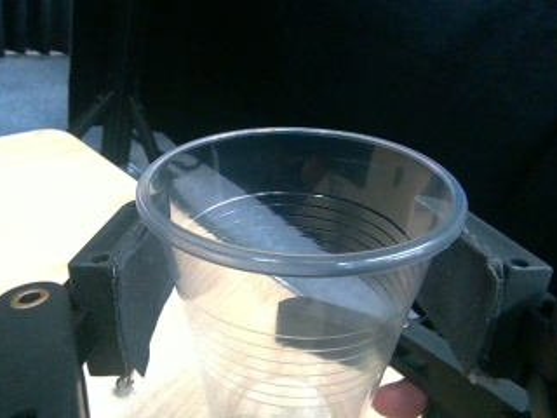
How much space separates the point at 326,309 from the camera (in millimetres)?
69

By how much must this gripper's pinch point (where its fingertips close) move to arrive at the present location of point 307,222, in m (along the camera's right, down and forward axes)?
(0.008, -0.003, 0.018)

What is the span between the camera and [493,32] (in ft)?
2.764

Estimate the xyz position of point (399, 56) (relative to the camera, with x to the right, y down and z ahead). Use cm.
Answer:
(29.5, -37.4, 94.5)

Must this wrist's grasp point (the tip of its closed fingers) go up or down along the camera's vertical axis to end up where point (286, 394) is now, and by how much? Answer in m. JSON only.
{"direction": "down", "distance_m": 0.032}

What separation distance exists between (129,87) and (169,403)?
126.4 cm

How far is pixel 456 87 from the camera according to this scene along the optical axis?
2.972ft

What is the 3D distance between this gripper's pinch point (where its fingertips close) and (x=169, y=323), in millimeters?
200

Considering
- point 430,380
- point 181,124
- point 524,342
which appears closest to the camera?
point 524,342

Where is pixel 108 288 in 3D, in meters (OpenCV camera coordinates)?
(-0.032, 0.015, 0.069)

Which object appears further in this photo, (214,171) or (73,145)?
(73,145)

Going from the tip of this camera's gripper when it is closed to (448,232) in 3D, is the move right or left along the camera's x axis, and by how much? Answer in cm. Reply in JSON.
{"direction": "right", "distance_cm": 2.8}

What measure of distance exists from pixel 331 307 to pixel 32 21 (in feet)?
8.183

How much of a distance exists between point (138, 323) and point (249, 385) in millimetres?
28

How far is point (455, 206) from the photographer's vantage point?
0.077 meters

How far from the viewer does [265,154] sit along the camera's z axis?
0.120 metres

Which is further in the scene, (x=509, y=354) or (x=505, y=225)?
(x=505, y=225)

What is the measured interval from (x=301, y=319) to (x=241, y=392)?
0.028m

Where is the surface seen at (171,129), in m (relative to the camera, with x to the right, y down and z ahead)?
(-0.419, -0.309, 1.451)

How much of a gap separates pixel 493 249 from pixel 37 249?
31.4 centimetres

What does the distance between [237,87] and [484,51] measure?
26.93 inches

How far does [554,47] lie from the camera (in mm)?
800

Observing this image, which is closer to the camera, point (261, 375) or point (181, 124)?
point (261, 375)

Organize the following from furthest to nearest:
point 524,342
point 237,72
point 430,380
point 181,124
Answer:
point 181,124
point 237,72
point 430,380
point 524,342

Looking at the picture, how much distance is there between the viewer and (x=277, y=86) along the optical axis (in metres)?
1.135

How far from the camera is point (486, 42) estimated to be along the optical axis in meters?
0.855

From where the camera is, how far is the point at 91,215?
0.337 metres
